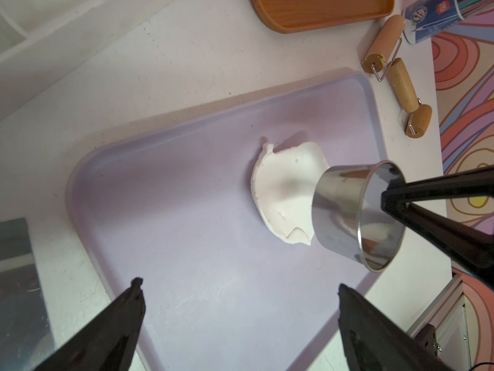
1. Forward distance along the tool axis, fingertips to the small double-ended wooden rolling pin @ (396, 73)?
about 30.7 centimeters
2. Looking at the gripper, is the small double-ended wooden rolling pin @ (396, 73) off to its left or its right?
right
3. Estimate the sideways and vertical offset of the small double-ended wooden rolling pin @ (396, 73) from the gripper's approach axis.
right by 25.4 centimeters, then up by 8.4 centimeters
